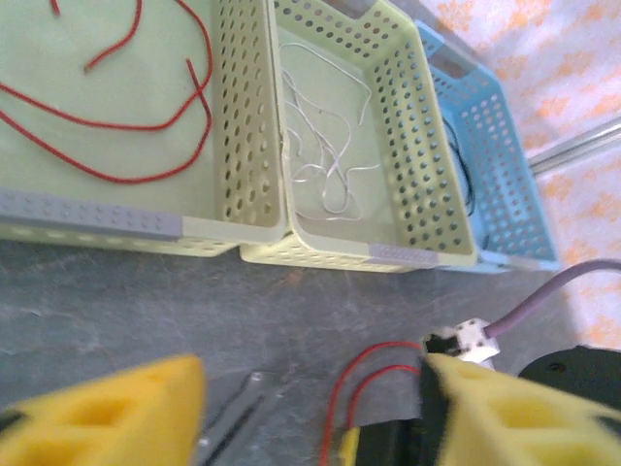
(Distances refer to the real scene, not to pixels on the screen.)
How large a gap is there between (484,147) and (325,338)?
0.411 meters

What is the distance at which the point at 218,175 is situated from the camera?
29.6 centimetres

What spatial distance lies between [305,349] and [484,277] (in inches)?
12.84

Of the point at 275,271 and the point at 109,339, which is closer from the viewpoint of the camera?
the point at 109,339

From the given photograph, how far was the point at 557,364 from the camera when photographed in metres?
0.163

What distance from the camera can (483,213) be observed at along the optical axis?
55.5 centimetres

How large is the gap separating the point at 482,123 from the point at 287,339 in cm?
46.5

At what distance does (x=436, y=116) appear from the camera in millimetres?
395

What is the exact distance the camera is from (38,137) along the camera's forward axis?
0.761 ft

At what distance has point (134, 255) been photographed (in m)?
0.248

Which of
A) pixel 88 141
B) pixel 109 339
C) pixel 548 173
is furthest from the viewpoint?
pixel 548 173

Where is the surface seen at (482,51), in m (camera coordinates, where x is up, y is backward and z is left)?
(0.259, -0.539, -0.252)

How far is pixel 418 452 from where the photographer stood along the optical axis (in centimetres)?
21.3

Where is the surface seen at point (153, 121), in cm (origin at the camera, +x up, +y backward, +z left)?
(8.4, -28.4, 11.4)

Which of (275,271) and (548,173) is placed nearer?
(275,271)

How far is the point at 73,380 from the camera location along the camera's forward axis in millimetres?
208

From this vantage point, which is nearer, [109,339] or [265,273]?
[109,339]

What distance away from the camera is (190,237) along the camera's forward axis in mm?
190

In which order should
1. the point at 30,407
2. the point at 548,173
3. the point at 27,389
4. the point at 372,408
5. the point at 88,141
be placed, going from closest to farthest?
the point at 30,407, the point at 27,389, the point at 88,141, the point at 372,408, the point at 548,173

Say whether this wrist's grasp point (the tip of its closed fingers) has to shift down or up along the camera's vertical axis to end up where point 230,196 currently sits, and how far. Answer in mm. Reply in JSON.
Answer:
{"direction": "up", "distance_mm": 62}

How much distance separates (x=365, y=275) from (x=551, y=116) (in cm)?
53.9

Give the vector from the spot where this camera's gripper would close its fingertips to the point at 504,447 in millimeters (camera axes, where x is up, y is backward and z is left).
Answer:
(3, 38, -28)

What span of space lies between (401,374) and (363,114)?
28.5 centimetres

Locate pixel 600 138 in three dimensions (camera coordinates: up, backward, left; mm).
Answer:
(175, -691, -538)

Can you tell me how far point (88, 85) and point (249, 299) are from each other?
188 mm

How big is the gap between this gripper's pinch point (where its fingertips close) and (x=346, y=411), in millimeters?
246

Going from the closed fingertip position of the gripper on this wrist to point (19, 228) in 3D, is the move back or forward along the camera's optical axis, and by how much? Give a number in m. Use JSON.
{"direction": "forward", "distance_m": 0.094}
